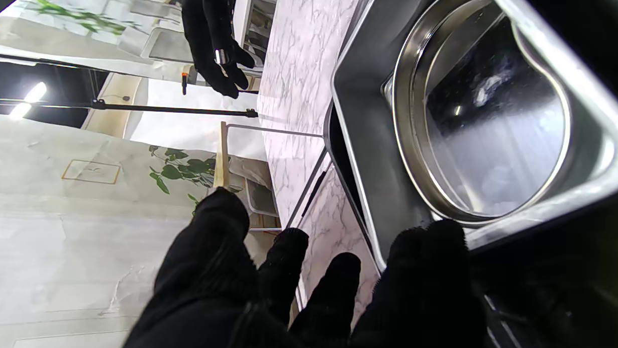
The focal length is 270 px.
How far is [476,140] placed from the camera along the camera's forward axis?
220mm

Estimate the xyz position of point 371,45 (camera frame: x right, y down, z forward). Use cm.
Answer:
(6.1, -12.5, 27.5)

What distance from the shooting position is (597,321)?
0.489ft

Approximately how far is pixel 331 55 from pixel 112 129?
2.088 metres

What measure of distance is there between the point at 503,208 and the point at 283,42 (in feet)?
2.407

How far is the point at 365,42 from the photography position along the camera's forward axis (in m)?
0.272

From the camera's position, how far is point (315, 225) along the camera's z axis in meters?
0.506

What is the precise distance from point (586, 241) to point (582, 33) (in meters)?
0.121

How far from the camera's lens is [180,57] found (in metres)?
1.362

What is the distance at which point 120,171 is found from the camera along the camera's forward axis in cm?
83.8

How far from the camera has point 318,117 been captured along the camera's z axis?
0.522 meters

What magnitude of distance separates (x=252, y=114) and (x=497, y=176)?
3.286ft

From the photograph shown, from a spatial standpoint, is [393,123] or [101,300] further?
[101,300]

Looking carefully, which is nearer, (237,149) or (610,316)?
(610,316)

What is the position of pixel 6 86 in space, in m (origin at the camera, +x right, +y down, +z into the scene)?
(-2.918, -0.846, 2.559)

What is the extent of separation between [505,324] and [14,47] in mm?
1722

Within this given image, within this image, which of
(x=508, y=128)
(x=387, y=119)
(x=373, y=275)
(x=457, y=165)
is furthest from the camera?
(x=373, y=275)

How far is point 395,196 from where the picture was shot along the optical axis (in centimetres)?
25.4

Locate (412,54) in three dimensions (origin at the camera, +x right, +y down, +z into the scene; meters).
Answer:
(0.099, -0.114, 0.269)

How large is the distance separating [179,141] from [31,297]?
1651mm

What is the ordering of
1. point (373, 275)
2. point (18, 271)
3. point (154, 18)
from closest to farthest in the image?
point (373, 275) < point (18, 271) < point (154, 18)

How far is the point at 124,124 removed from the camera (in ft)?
6.645
